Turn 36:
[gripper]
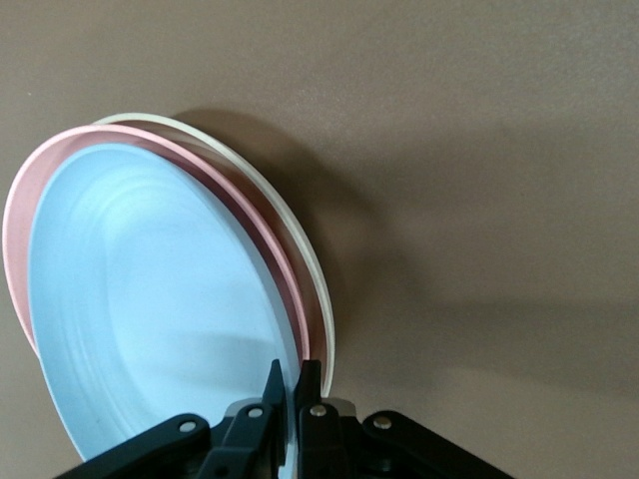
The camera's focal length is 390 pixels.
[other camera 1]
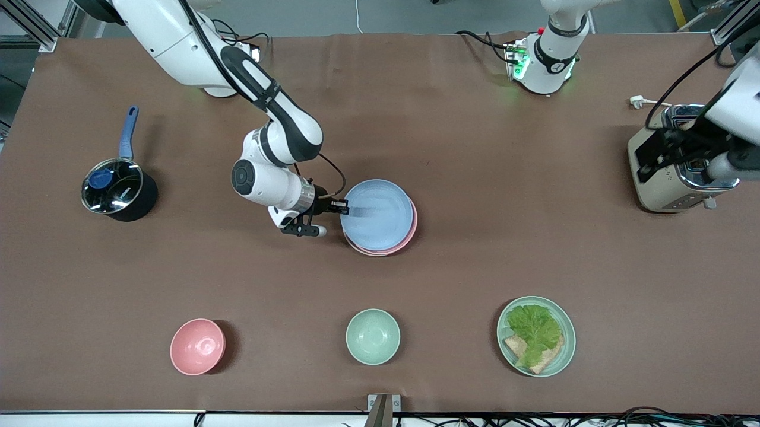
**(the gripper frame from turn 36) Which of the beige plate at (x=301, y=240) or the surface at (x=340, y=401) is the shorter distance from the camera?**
the surface at (x=340, y=401)

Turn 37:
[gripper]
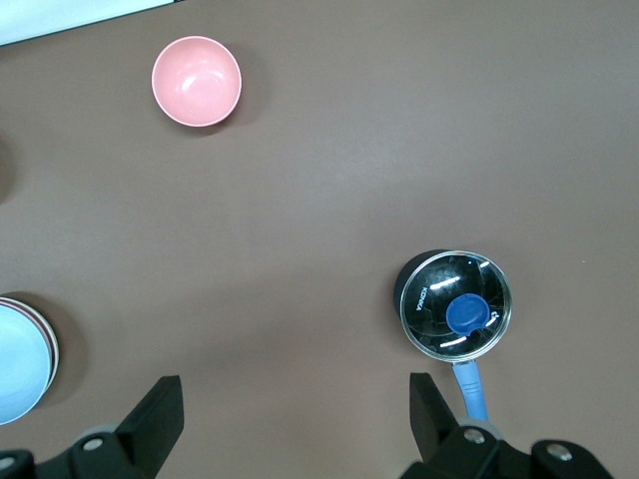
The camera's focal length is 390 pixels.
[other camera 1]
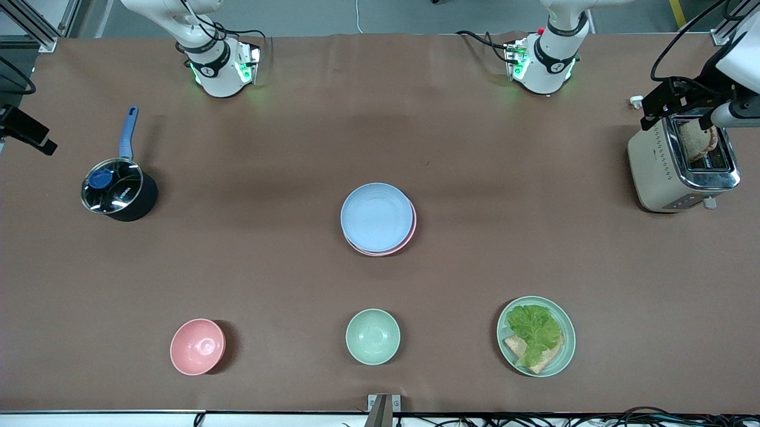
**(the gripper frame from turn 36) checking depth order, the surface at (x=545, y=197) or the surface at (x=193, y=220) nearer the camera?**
the surface at (x=545, y=197)

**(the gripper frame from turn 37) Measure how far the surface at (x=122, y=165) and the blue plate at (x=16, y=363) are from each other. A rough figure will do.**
37 cm

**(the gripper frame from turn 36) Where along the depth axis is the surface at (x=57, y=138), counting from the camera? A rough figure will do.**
20 cm

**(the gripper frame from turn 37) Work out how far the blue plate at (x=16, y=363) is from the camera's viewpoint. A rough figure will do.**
64 cm

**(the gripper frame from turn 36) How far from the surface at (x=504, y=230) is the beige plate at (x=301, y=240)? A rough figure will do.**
8 cm

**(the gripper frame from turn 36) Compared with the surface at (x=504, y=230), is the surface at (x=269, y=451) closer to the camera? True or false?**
true

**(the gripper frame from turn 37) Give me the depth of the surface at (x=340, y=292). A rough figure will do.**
67 cm

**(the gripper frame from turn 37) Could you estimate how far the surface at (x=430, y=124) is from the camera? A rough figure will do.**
65 cm

